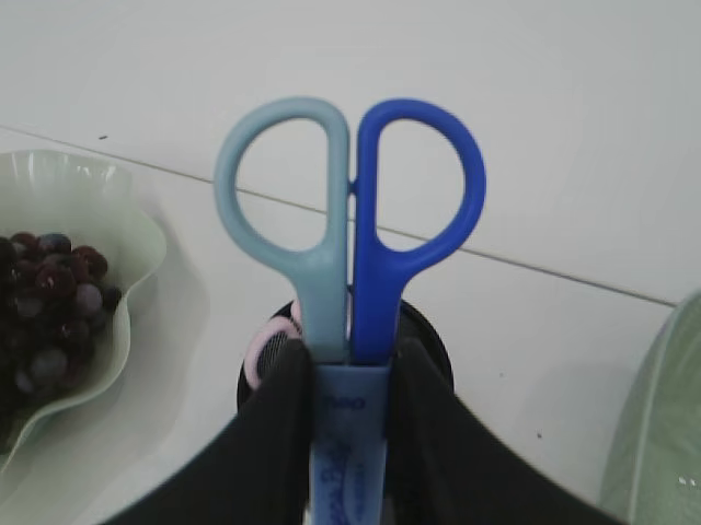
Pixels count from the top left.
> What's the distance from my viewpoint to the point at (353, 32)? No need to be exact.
49 centimetres.
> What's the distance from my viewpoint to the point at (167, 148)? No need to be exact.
44 centimetres.
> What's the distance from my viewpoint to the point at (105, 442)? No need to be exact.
30 centimetres.
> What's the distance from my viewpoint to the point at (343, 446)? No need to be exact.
11 centimetres.
